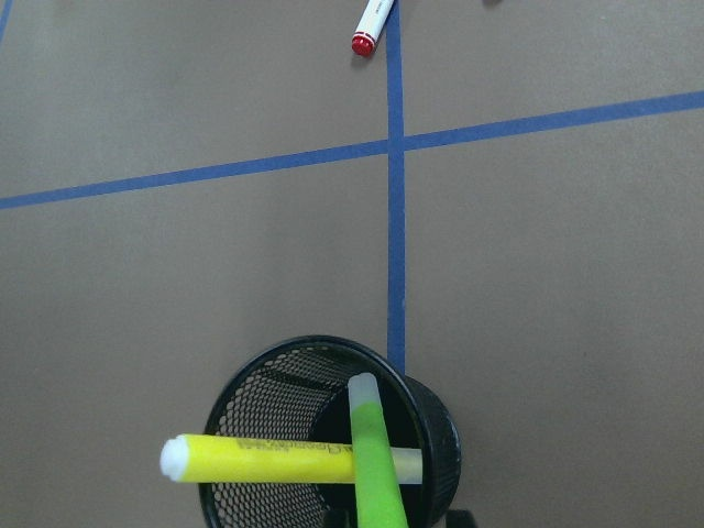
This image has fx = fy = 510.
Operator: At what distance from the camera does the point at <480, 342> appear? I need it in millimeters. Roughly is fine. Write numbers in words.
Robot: two hundred sixty-seven millimetres
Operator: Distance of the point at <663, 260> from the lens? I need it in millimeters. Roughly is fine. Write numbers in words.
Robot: two hundred fifty-one millimetres
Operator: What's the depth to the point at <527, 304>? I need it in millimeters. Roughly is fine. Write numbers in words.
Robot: two hundred sixty-five millimetres
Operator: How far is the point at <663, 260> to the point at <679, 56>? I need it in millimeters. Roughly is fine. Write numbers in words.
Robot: one hundred nineteen millimetres
